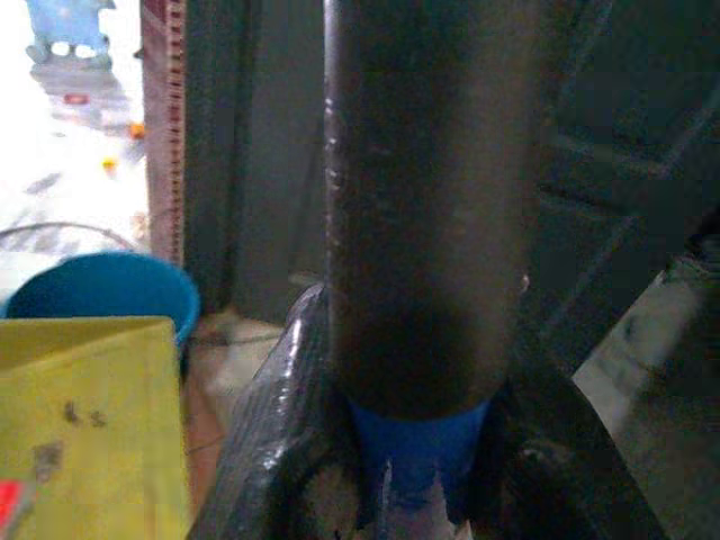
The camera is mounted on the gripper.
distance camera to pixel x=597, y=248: 0.893 metres
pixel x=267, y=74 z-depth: 0.763 metres
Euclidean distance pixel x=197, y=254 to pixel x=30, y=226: 0.538 metres
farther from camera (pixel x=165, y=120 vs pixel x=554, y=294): pixel x=554, y=294
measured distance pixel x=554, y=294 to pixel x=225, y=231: 0.700 metres
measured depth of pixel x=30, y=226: 1.143 metres
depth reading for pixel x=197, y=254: 0.939 metres
